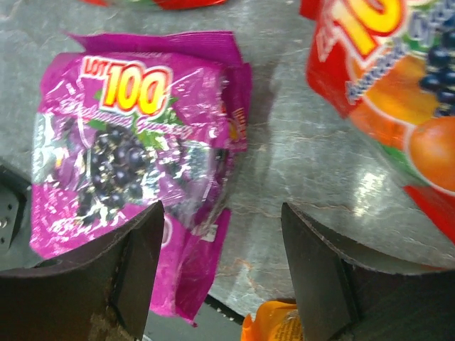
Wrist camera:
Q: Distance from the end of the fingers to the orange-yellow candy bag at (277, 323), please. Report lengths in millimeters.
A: roughly 85 millimeters
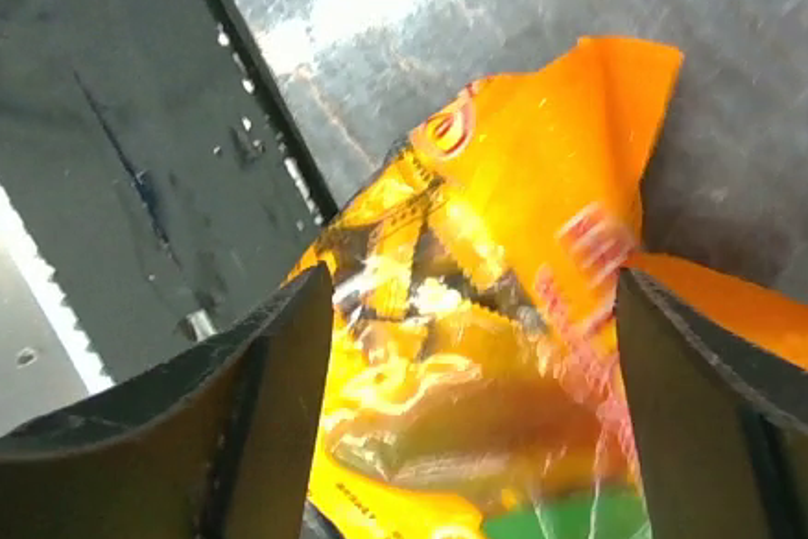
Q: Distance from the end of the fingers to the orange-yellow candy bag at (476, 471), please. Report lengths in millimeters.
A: roughly 65 millimeters
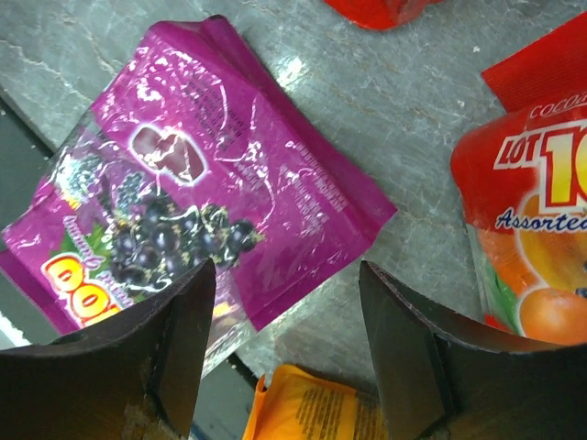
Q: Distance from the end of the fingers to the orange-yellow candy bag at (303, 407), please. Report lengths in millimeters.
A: roughly 91 millimeters
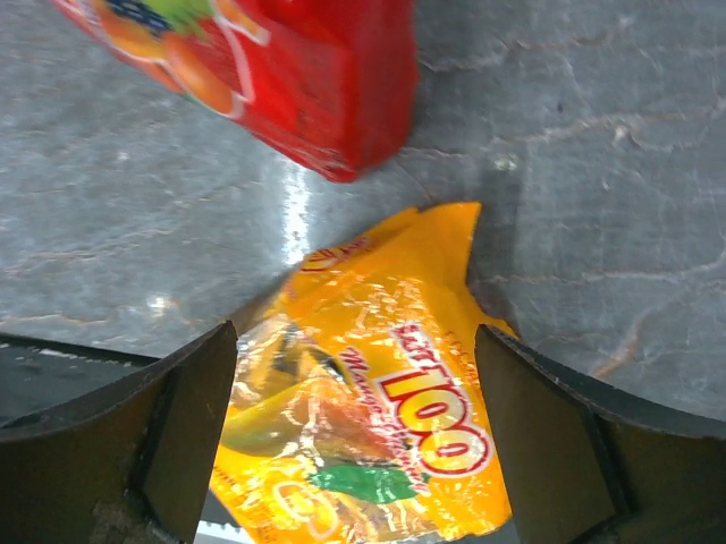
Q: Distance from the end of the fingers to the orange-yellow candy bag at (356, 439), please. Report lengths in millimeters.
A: roughly 64 millimeters
